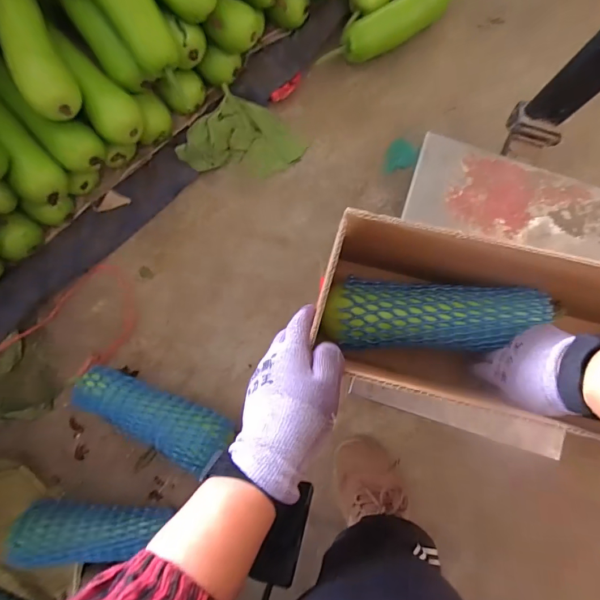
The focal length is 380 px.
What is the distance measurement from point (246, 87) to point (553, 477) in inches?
31.83

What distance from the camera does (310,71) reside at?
65.8 centimetres

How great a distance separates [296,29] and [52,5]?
382 millimetres

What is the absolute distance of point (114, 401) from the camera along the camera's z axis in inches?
22.41

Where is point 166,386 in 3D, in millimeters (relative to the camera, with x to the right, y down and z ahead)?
(-213, 137, 631)

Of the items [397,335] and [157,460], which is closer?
[397,335]

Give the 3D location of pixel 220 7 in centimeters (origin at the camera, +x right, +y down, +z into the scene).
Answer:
(-11.4, -42.6, 54.8)

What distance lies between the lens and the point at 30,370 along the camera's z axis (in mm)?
640

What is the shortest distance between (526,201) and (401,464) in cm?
43.7

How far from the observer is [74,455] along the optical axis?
614mm

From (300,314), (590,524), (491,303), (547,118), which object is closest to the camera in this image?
(300,314)

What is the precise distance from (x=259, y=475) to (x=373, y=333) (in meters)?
0.232

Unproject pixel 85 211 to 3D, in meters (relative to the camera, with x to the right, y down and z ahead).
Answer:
(-0.344, -0.144, 0.629)

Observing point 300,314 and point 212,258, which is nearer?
point 300,314

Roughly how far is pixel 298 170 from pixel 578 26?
0.524 metres

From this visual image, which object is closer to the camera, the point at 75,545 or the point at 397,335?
the point at 397,335

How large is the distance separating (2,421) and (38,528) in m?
0.191

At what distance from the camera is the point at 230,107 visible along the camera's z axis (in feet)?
2.090

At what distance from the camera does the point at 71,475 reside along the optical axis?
24.18 inches

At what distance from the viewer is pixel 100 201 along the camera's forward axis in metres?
0.638

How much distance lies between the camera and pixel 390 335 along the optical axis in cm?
44.2

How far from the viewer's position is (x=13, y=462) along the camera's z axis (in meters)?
0.606

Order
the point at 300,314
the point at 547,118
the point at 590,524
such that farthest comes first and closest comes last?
the point at 590,524 → the point at 547,118 → the point at 300,314
